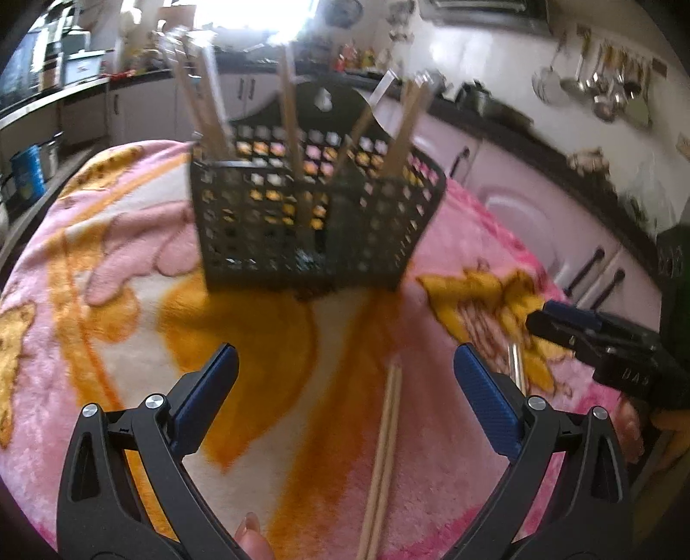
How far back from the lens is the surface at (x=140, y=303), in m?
Somewhere near 0.167 meters.
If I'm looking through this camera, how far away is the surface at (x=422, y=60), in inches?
Roughly 47.1 inches.
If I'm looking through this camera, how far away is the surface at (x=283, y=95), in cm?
Close to 16.5 centimeters.
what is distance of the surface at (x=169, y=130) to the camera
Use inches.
I'd estimate 43.2 inches.
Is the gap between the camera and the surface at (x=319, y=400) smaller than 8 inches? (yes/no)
Yes.
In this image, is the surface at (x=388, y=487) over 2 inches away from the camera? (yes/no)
Yes.
